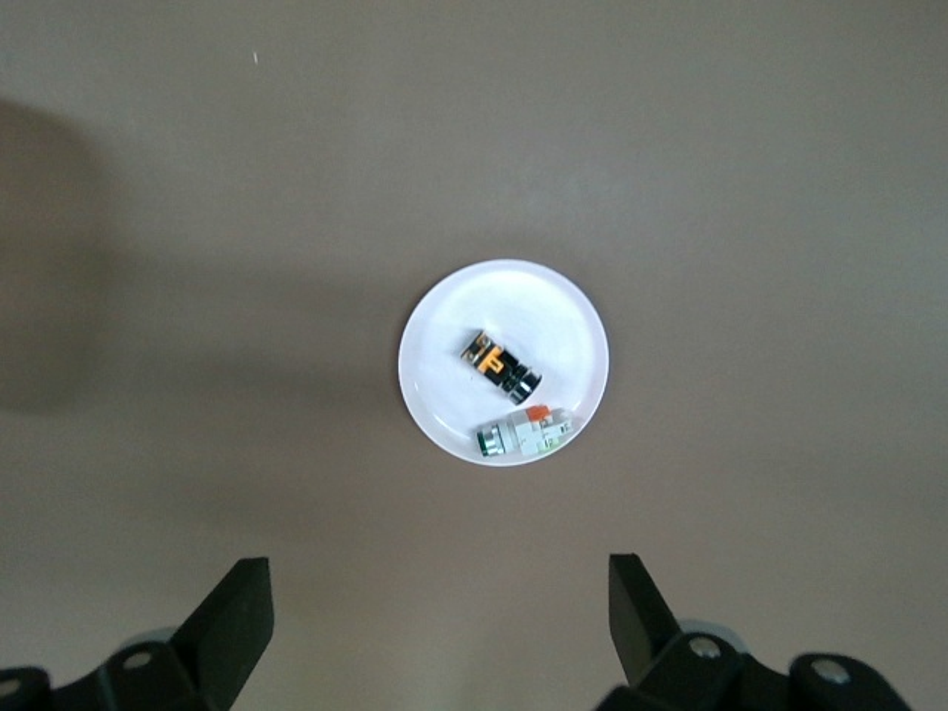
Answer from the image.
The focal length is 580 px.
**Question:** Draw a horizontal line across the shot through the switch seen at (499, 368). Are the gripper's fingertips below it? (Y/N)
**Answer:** Y.

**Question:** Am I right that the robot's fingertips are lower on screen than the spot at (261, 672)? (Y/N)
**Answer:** N.

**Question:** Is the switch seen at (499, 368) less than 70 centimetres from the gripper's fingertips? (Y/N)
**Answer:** Y.

